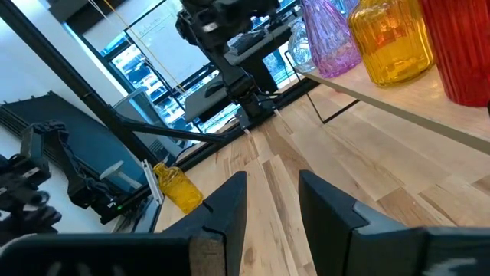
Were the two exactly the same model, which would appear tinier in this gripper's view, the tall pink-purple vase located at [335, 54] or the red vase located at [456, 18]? The tall pink-purple vase.
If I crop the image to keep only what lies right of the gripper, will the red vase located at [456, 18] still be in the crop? Yes.
